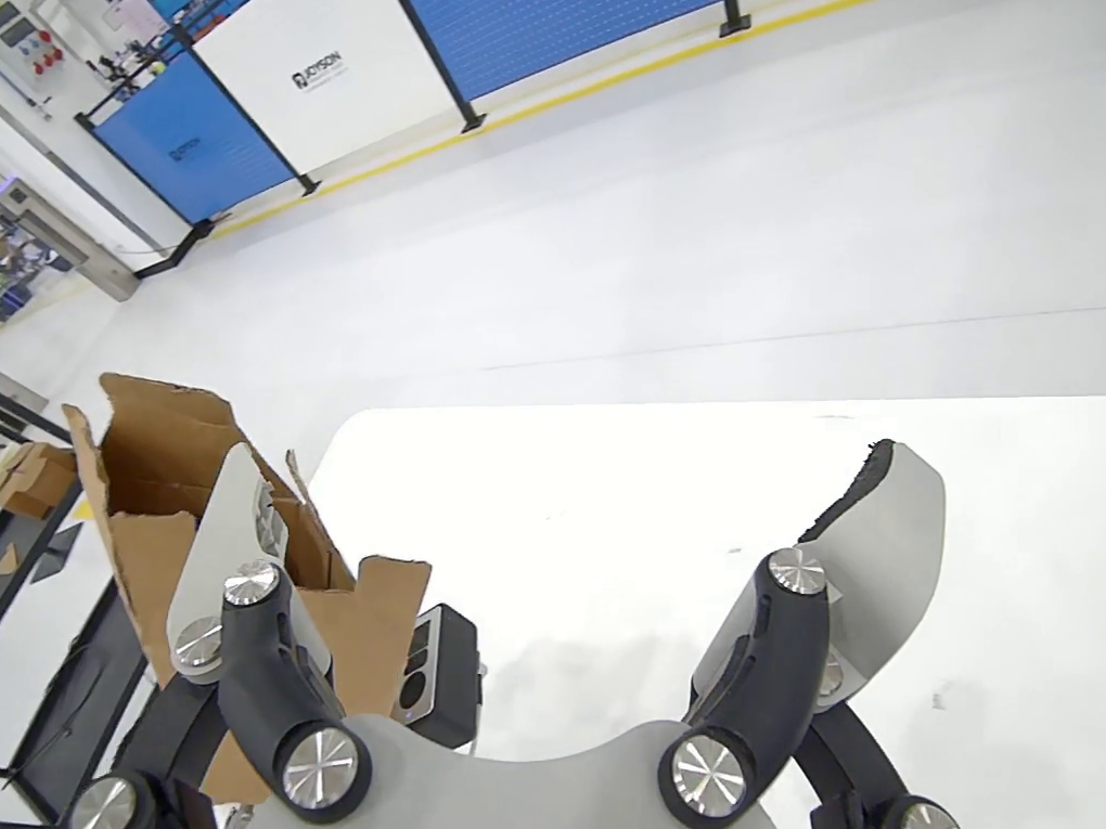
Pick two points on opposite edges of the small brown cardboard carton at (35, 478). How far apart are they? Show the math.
Actual size ≈ 15.8 cm
Edge pixels: (16, 514), (54, 446)
Size in the image = √((54 - 16)² + (514 - 446)²) = 78 px
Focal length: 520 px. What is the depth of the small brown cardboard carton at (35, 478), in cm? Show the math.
Depth = focal length × actual size / size in the image = 520 × 15.8 / 78 = 105.3 cm
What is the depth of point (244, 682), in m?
0.072
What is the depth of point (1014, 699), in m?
0.295
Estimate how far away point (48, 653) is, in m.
1.863
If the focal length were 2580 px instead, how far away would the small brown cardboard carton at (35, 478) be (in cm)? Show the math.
Depth = focal length × actual size / size in the image = 2580 × 15.8 / 78 = 522.6 cm
